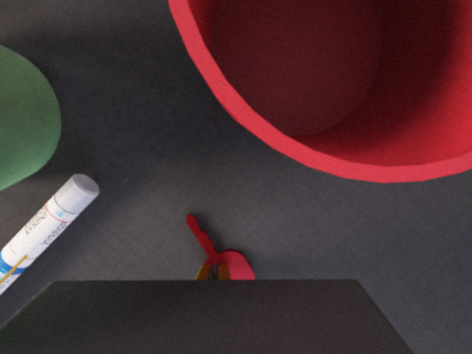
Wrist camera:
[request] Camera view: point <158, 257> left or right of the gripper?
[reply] left
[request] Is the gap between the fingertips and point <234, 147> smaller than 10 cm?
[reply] yes
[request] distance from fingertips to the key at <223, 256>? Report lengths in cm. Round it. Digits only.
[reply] 1
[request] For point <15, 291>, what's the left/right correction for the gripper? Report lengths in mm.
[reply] left by 108
